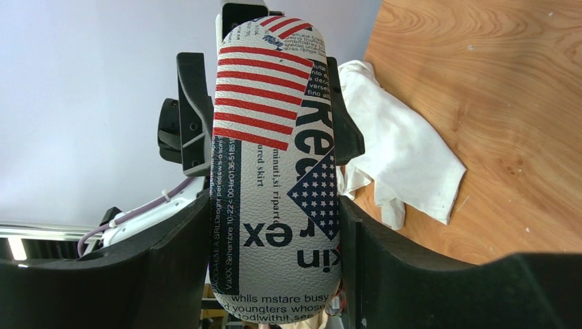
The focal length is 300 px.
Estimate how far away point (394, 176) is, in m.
0.407
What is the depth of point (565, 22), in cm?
23.7
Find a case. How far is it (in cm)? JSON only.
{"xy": [274, 157], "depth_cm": 13.6}
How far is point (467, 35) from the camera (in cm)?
33.7
